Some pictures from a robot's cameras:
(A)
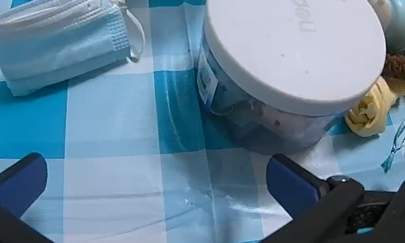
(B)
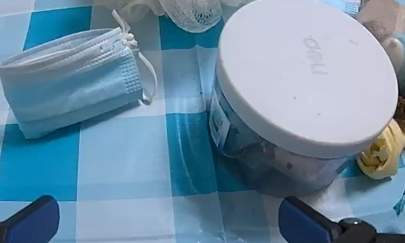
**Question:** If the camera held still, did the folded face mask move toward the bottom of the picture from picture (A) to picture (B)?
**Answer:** yes

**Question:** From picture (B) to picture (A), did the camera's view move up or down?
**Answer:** down

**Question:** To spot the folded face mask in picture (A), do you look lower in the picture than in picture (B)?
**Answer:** no

